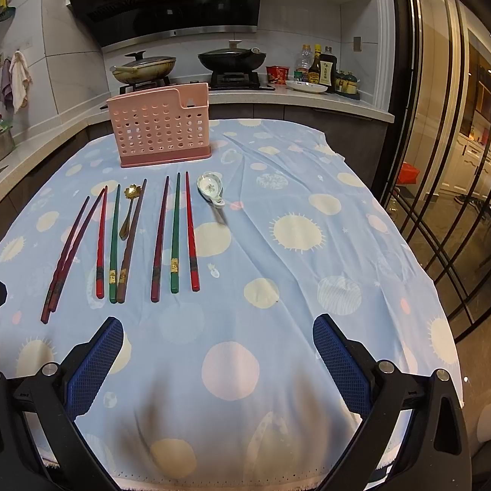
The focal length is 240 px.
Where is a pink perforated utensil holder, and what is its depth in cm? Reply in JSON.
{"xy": [161, 127], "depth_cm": 36.5}
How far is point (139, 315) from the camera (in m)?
0.202
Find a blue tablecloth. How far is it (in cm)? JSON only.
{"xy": [294, 264], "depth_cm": 23.6}
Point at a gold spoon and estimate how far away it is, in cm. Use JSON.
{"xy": [127, 212], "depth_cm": 31.2}
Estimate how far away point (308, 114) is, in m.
0.748
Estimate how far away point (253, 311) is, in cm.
20.2
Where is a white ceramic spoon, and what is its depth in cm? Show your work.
Position in the image: (212, 189)
Endpoints: (199, 193), (223, 188)
Apparent size = √((223 − 199)² + (193 − 188)²) = 25 px
True size ≈ 3.6 cm
Depth = focal length × true size ÷ apparent size = 240 × 3.6 ÷ 25 = 34.6 cm
